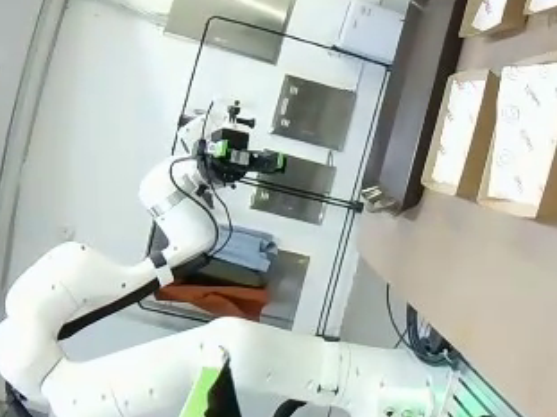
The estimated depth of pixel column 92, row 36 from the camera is 13.3 ft.
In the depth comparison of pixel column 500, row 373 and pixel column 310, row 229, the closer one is pixel column 500, row 373.
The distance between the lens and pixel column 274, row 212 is 14.0 ft.
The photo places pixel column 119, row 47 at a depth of 13.3 ft.
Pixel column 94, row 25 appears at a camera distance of 13.2 ft.
